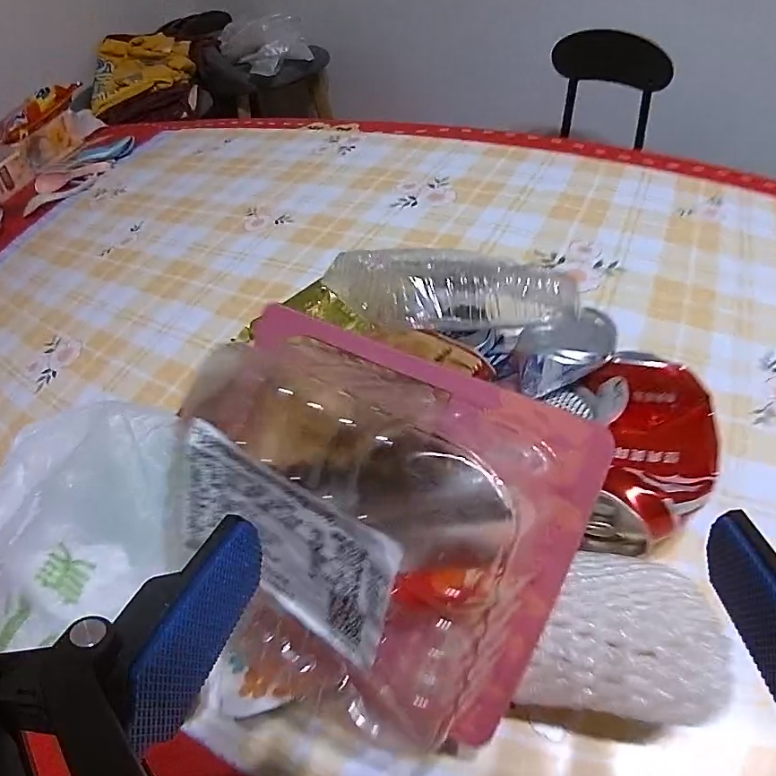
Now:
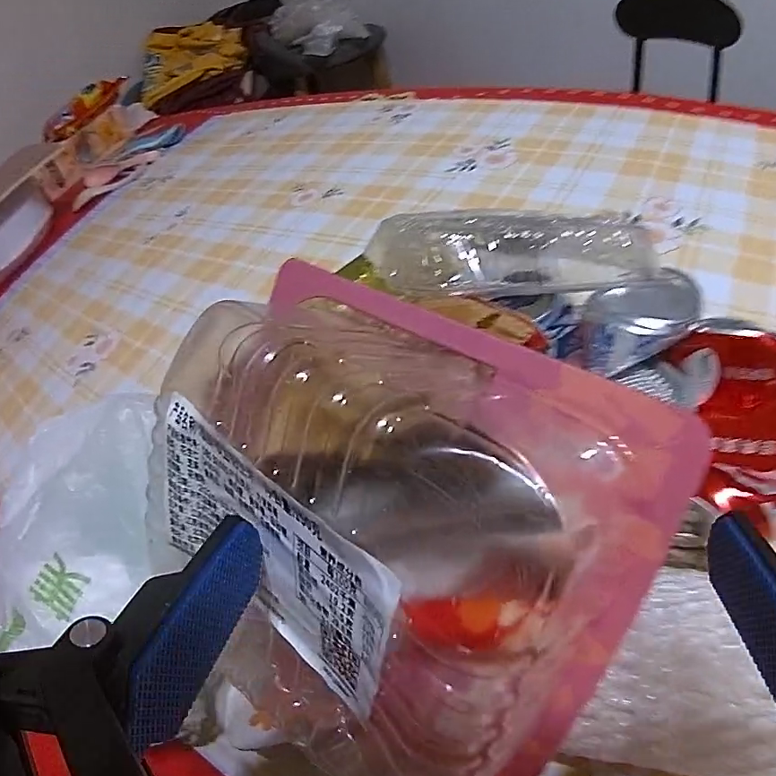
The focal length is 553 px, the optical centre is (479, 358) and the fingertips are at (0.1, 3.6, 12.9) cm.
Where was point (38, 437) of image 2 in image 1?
[24, 439]
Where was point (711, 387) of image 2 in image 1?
[622, 408]
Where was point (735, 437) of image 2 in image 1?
[642, 448]
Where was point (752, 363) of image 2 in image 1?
[657, 388]
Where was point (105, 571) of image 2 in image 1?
[109, 557]
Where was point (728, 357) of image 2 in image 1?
[636, 384]
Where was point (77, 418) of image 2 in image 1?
[65, 423]
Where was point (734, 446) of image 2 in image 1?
[641, 456]
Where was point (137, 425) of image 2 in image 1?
[127, 430]
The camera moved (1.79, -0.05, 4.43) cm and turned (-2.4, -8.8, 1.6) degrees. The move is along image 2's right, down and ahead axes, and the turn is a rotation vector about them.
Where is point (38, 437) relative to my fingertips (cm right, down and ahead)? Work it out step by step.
In image 1: (24, 439)
Lens distortion: significant, but it mostly cancels in the depth
With the camera's turn undone = (24, 439) rotated by (2.4, 8.8, -1.6) degrees = (155, 419)
Disparity in x = 155 - 38 = 117 px
Pixels from centre = 155 - 479 = -324 px
Depth = (focal length * move right - pixels from centre * move ahead) / disparity = (553 * 1.79 - (-324) * 4.43) / 117 = (989.87 - (-1435.32)) / 117 = 2425.19 / 117 = 20.7 cm
Right of the camera ~ -21.9 cm
Down from the camera ~ 4.0 cm
From the fingertips = (right, down, depth) - fingertips = (-21.9, 4.0, 20.7) - (0.1, 3.6, 12.9) = (-22.0, 0.4, 7.8) cm
If I closed now, would that point be between the fingertips? no
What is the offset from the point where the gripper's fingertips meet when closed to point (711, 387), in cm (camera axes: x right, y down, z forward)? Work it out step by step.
In image 1: (622, 408)
Lens distortion: small
With the camera's turn undone = (622, 408) rotated by (2.4, 8.8, -1.6) degrees = (718, 381)
Disparity in x = 718 - 711 = 7 px, too small to triangulate
Depth ~ 20.1 cm
Right of the camera ~ 9.0 cm
Down from the camera ~ 1.1 cm
From the fingertips = (right, down, depth) - fingertips = (9.0, 1.1, 20.1) - (0.1, 3.6, 12.9) = (8.9, -2.5, 7.2) cm
If I closed now, would that point be between the fingertips? no
